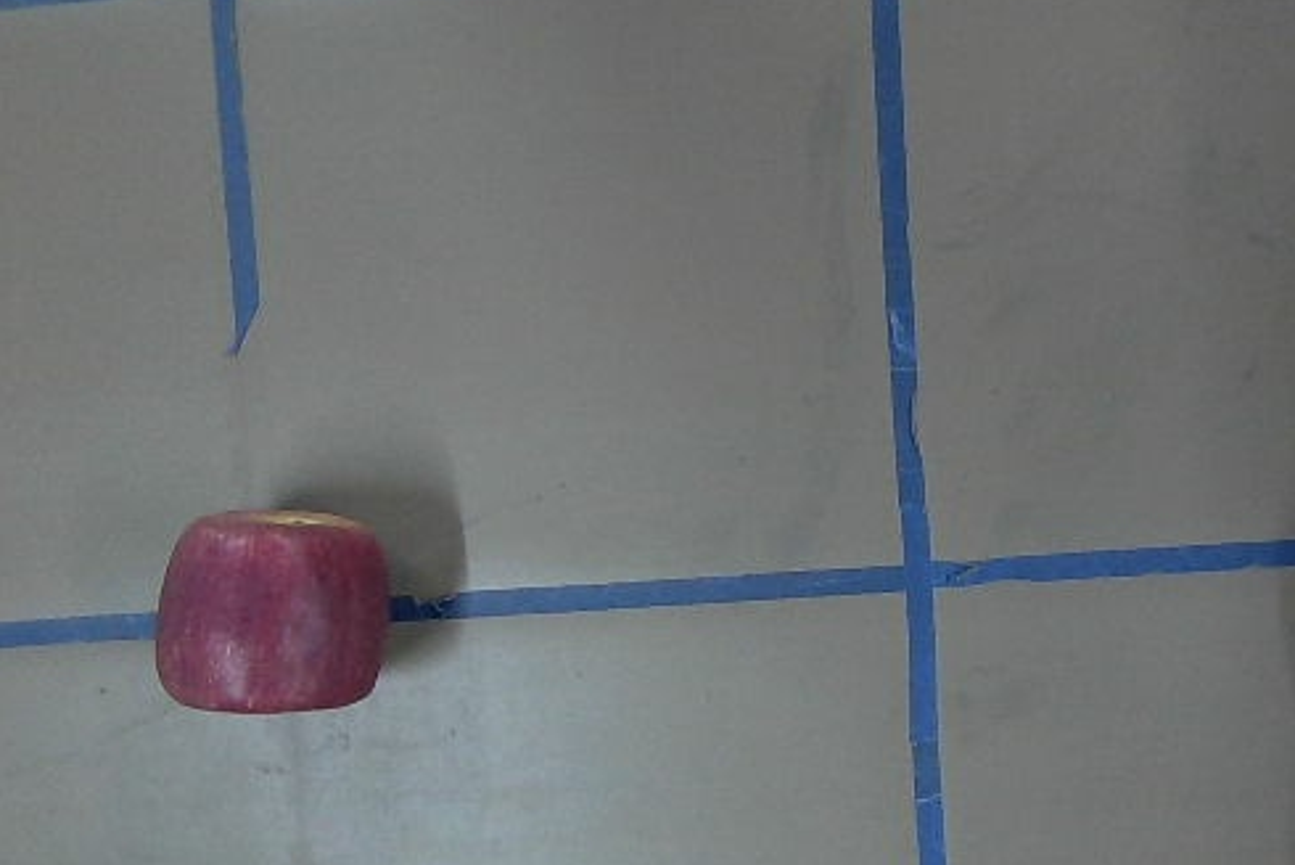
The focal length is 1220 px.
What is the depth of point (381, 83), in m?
0.447
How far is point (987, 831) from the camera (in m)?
0.460
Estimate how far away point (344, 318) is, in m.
0.455
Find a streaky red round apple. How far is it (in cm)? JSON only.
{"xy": [276, 601], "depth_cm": 40.5}
